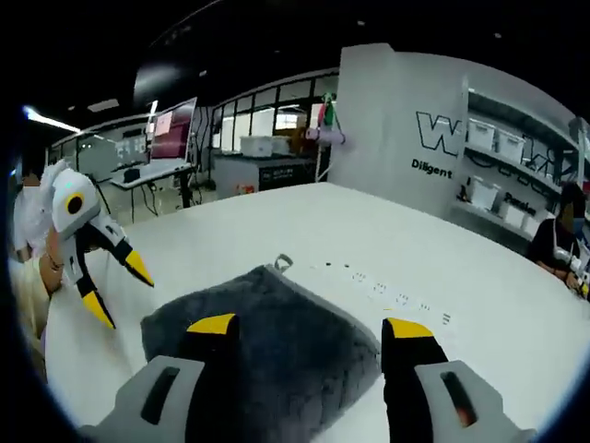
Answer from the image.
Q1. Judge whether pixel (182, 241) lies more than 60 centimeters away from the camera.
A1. Nope

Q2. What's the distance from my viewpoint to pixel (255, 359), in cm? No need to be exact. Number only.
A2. 14

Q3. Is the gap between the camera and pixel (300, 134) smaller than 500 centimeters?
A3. Yep

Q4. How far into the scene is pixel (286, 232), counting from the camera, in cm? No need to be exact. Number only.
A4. 46

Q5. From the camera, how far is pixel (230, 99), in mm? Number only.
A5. 4681

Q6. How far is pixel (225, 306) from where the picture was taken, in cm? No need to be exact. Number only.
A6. 20

